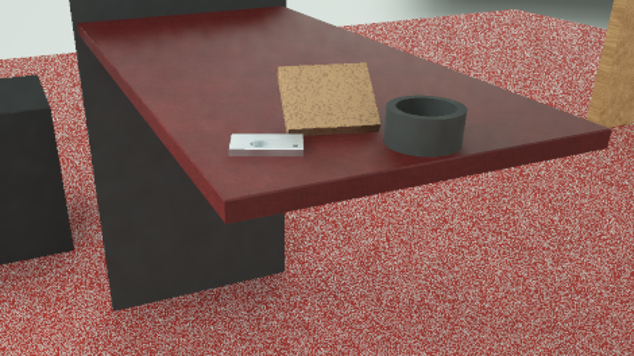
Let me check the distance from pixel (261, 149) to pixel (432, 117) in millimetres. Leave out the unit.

210

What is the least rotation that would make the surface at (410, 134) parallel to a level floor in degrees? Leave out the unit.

90

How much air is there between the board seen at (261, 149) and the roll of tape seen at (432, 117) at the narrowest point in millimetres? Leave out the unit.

105

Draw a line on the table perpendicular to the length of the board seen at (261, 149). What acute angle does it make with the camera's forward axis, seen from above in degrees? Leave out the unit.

2

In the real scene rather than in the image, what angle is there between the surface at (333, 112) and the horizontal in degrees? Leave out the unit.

35

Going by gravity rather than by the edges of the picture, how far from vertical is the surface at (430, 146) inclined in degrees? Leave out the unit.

0

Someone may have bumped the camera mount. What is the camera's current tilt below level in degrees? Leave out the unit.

24

